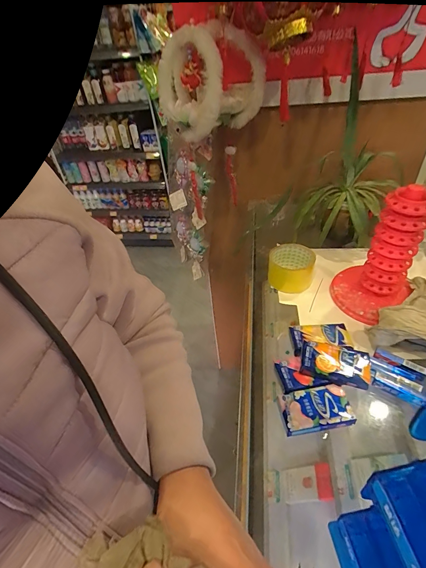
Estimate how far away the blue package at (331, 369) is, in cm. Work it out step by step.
Endpoints: (300, 358), (371, 371)
Physical size ≈ 10.7 cm
Size in the image = √((371 - 300)² + (371 - 358)²) = 72 px
Focal length ≈ 310 px
Distance from the camera = focal length × physical size / size in the image = 310 × 10.7 / 72 = 46.1 cm
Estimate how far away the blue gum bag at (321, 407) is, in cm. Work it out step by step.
Endpoints: (281, 417), (349, 403)
Physical size ≈ 9.5 cm
Size in the image = √((349 - 281)² + (417 - 403)²) = 69 px
Distance from the camera = focal length × physical size / size in the image = 310 × 9.5 / 69 = 42.7 cm
